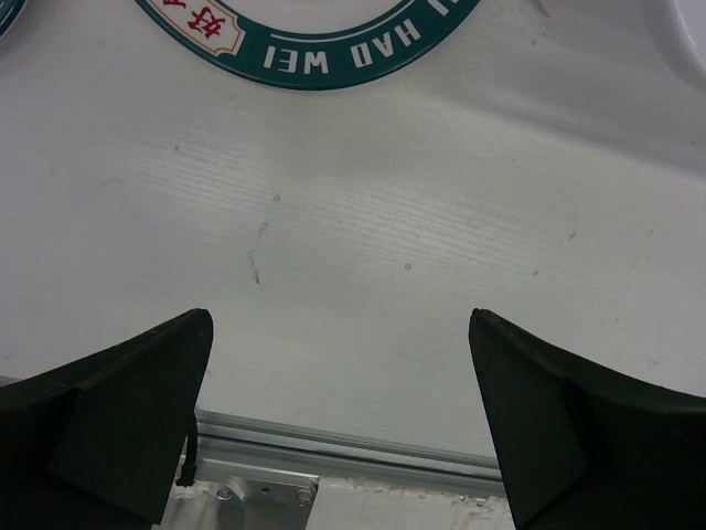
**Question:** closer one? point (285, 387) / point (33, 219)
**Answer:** Looks like point (33, 219).

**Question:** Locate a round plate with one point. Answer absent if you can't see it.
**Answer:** (332, 56)

